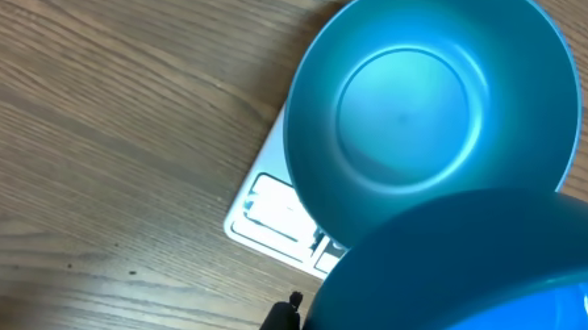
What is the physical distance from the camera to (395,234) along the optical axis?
0.085m

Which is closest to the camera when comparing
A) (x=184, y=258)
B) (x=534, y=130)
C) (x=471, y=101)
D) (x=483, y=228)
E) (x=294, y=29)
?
(x=483, y=228)

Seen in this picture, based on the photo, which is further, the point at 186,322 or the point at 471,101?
the point at 186,322

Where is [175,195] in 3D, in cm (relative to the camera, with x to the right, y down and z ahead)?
(-9.2, 2.4, 33.7)

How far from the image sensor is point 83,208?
0.336 meters

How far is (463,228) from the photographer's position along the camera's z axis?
0.076 meters

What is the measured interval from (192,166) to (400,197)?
0.158m

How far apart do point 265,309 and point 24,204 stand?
8.11 inches

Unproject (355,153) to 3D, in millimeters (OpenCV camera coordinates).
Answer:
(43, -8, 295)

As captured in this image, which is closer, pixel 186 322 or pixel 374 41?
pixel 374 41

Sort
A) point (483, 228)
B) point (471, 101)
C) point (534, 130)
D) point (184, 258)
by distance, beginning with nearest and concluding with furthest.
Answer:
point (483, 228), point (534, 130), point (471, 101), point (184, 258)

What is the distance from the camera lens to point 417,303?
6.4 centimetres

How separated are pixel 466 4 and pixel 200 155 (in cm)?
21.0

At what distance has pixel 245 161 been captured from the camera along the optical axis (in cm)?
33.3

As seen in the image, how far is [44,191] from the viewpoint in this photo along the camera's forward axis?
13.06 inches

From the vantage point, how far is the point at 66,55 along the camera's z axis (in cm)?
31.0

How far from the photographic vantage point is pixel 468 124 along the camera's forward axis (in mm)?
291

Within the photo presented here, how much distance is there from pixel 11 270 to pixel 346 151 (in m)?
0.281

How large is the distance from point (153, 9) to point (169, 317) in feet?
0.800

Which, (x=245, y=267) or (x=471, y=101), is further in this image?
(x=245, y=267)

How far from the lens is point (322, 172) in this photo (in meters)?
0.276

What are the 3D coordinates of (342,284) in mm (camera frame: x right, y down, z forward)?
(10, 23, 83)

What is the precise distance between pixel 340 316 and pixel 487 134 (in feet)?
0.814
